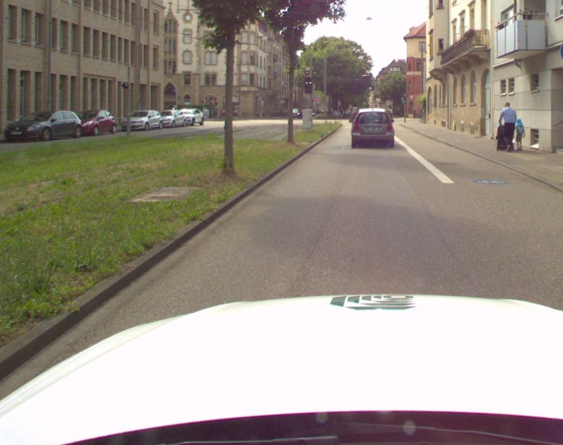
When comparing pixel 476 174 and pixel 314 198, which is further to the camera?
pixel 476 174

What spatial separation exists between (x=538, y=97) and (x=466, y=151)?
325 cm

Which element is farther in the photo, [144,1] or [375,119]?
[144,1]

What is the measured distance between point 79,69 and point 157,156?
24.0 meters

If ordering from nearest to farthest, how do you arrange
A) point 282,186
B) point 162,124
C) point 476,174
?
point 282,186
point 476,174
point 162,124

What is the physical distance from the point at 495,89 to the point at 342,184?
16.3 m

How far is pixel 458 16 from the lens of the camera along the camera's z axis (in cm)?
3071

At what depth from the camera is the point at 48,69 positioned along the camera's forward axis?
33.0 meters

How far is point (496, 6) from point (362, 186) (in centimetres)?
1730

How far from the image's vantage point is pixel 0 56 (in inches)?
1139

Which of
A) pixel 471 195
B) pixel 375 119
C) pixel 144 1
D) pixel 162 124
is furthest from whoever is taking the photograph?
pixel 144 1

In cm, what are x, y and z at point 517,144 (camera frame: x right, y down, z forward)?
(855, -261, 1721)

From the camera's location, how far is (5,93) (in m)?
29.8

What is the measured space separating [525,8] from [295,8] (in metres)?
9.38

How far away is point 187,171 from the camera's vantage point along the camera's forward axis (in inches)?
470

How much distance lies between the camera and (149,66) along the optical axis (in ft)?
154

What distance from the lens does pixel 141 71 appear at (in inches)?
1801

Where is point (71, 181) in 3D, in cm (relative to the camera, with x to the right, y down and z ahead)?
(-409, -91, 1108)

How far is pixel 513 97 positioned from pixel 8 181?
58.6 feet

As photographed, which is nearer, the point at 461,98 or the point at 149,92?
the point at 461,98

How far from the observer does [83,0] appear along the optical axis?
36376 millimetres

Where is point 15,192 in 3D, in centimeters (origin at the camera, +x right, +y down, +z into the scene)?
(-452, -62, 983)

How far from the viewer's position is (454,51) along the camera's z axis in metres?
28.8
